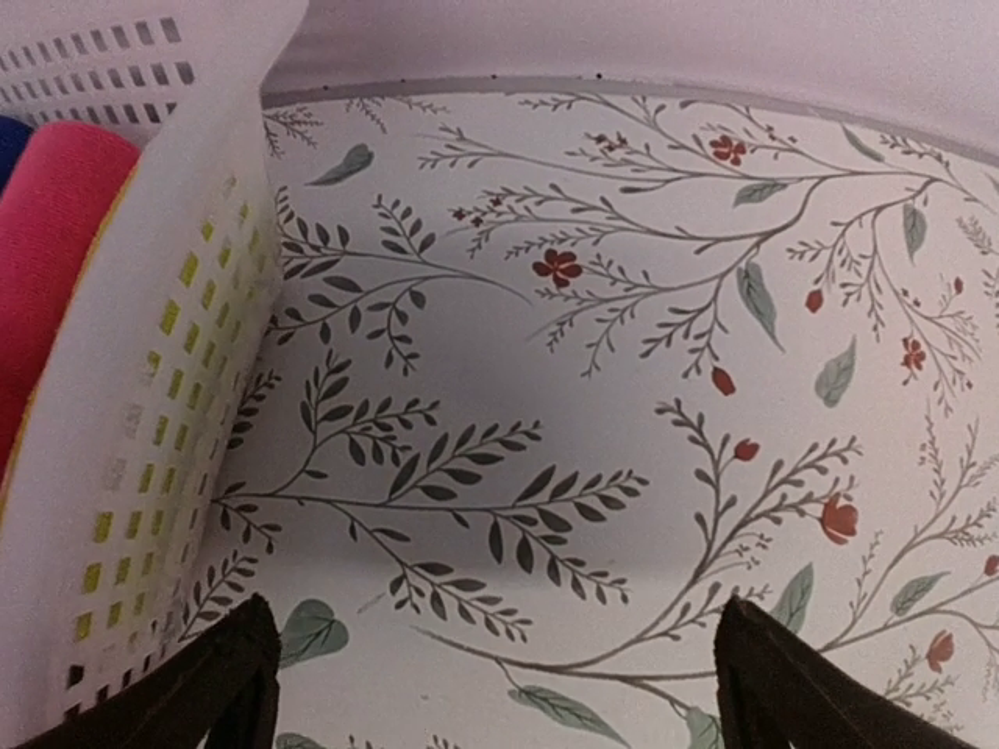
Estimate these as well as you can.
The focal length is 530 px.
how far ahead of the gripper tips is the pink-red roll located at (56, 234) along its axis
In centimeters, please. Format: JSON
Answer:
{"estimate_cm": 5}
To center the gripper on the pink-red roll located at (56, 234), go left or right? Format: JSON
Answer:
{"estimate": "left"}
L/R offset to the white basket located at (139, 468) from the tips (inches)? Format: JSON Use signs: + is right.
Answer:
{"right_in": -3}
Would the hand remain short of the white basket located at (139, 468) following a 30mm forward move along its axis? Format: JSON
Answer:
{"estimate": false}
